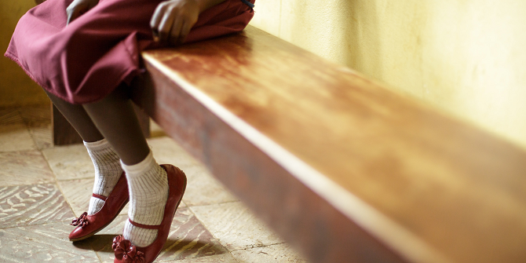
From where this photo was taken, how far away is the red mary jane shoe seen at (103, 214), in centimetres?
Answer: 124.4 centimetres
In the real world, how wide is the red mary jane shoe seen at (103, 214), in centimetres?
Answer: 6.1 centimetres
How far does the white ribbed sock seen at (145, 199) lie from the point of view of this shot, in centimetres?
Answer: 113.2 centimetres
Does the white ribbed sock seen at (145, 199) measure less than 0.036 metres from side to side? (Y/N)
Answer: N
